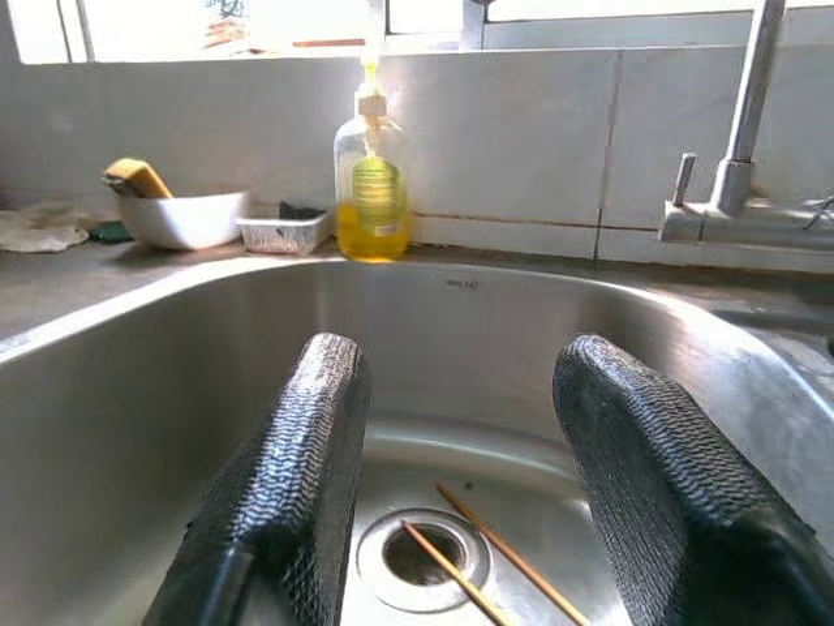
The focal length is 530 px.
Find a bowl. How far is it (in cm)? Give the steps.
Pixel: (198, 222)
Edges: (125, 224), (237, 220)
Span in pixels = sqrt((237 - 125)^2 + (224 - 220)^2) = 112 px
Actual span ≈ 10.7 cm
Distance from the camera = focal length * actual span / span in pixels = 530 * 10.7 / 112 = 50.6 cm
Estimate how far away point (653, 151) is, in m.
0.46
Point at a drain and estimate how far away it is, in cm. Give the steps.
Pixel: (404, 577)
Edges: (357, 560), (489, 560)
Span in pixels = 489 - 357 = 132 px
Actual span ≈ 10.4 cm
Distance from the camera = focal length * actual span / span in pixels = 530 * 10.4 / 132 = 41.8 cm
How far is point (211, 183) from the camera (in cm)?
59.7
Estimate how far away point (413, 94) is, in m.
0.50
